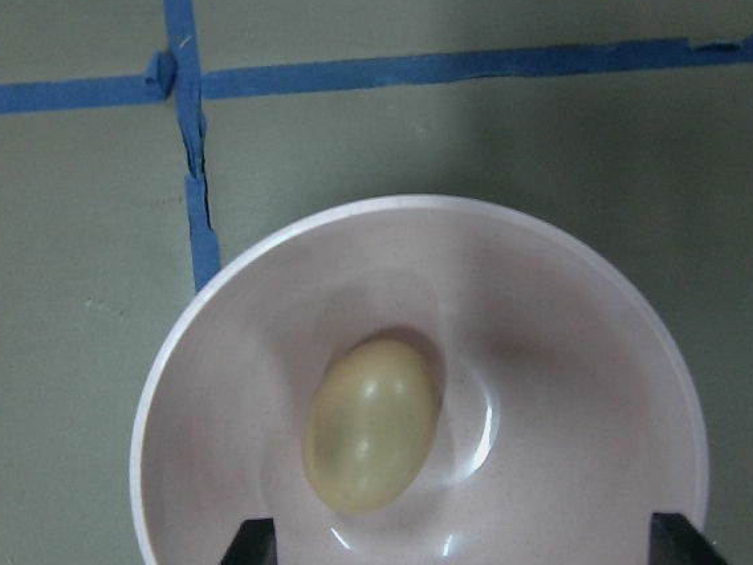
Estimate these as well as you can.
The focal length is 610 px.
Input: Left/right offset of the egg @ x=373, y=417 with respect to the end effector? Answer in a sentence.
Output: To be in line with the egg @ x=373, y=417, the fingertips should slide 2.5 centimeters to the left.
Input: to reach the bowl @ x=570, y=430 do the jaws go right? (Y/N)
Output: Y
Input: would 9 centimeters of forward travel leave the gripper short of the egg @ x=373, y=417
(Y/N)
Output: N
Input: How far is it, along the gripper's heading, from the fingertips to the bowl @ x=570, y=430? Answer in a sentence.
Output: The forward distance from the fingertips along the gripper's axis to the bowl @ x=570, y=430 is 4.7 centimeters.
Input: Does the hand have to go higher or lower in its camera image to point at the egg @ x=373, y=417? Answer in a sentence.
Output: In the camera picture, the vertical way to aim at the egg @ x=373, y=417 is up.
